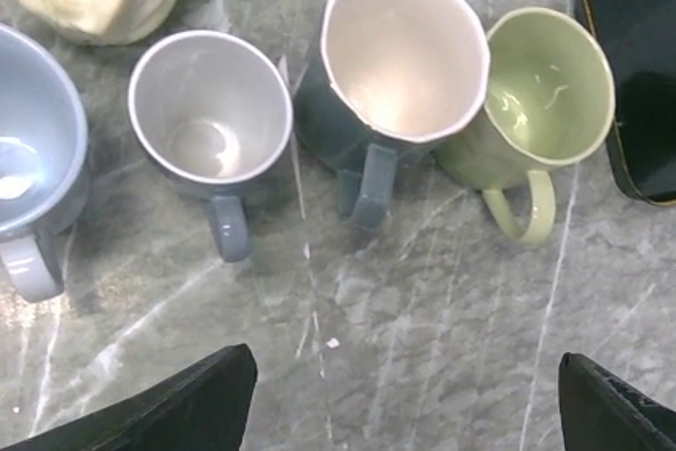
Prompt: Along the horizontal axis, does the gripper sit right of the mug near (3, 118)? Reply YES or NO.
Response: YES

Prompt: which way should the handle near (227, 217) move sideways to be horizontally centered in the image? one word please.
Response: right

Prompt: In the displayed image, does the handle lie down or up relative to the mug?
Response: down

